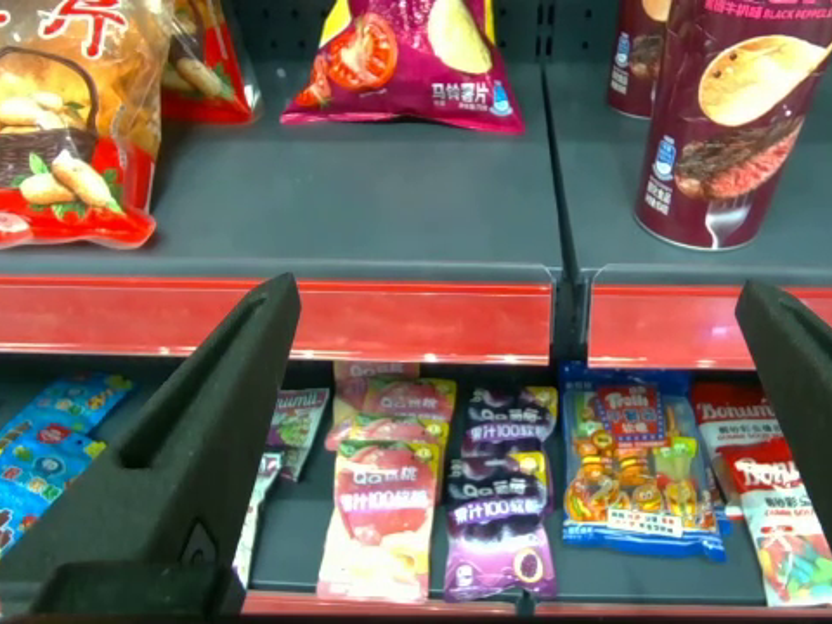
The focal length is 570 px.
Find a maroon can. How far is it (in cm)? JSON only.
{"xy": [747, 45], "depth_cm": 22.3}
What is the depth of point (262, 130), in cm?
34.8
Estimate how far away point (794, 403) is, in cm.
10.1
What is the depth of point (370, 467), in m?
0.608
